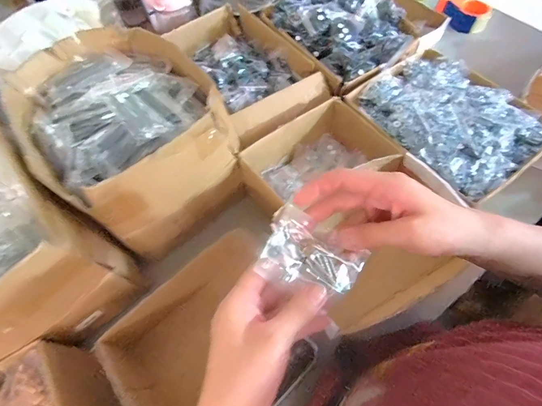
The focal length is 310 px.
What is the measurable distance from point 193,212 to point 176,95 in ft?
0.68

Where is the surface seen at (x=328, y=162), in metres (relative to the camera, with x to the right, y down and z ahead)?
(0.123, -0.086, 0.649)

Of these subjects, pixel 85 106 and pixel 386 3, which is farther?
pixel 386 3

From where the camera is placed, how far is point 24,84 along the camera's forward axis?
55.3 cm

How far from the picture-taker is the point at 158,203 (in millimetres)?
492

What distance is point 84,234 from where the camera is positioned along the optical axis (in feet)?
1.47

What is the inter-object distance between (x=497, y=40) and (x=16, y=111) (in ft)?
3.73

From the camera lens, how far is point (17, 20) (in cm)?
69.3

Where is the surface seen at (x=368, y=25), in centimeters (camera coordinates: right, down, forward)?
(21.9, -39.5, 67.6)

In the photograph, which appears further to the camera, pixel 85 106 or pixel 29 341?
pixel 85 106

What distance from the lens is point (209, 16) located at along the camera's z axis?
0.79 m

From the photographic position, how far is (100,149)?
48.7 cm

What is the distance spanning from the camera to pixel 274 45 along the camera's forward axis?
28.96 inches

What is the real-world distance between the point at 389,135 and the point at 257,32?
44.7 cm

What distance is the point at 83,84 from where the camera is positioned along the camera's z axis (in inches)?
22.73

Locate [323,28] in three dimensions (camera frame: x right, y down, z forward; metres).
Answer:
(0.115, -0.375, 0.658)

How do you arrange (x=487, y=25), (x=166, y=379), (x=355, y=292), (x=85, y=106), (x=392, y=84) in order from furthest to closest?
(x=487, y=25) → (x=392, y=84) → (x=85, y=106) → (x=166, y=379) → (x=355, y=292)

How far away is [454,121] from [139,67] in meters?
0.56

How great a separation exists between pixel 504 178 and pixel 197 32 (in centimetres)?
75.3

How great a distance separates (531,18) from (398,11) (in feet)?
2.41

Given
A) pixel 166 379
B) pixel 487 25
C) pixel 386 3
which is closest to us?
pixel 166 379

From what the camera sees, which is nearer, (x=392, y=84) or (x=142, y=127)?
(x=142, y=127)

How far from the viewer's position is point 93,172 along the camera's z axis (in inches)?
18.81
